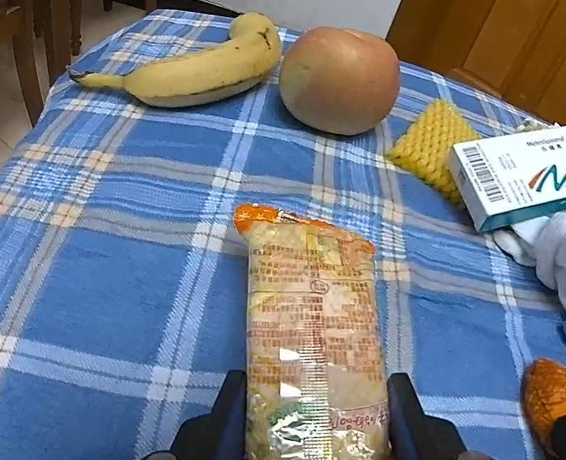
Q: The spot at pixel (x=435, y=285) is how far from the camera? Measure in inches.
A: About 7.3 inches.
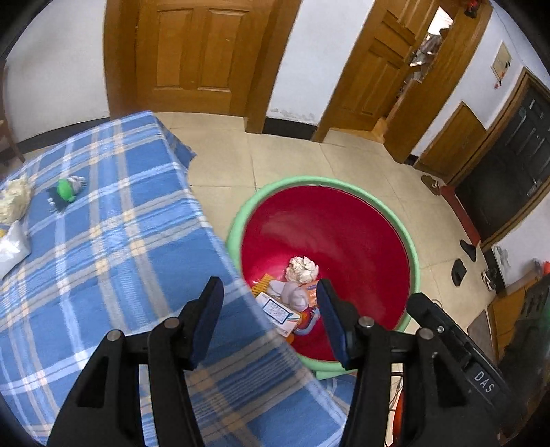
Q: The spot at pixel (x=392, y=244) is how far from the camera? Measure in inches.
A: About 10.7 inches.
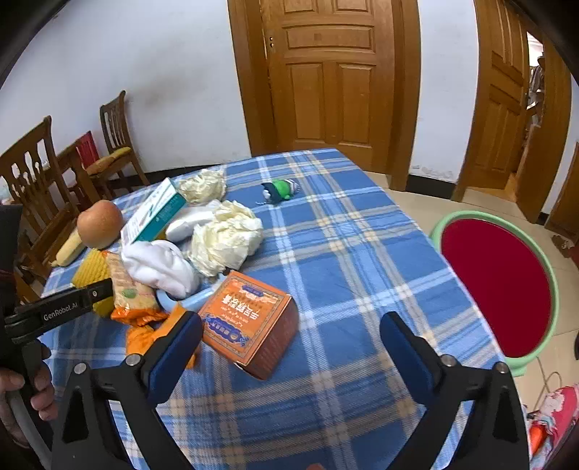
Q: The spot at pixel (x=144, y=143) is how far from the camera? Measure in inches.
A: About 52.9 inches.
